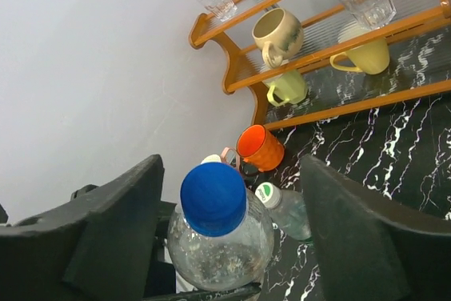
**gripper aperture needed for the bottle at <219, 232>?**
About 5.9 centimetres

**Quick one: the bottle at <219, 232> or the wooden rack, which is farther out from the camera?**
The wooden rack

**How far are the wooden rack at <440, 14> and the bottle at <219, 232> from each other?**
About 53.1 centimetres

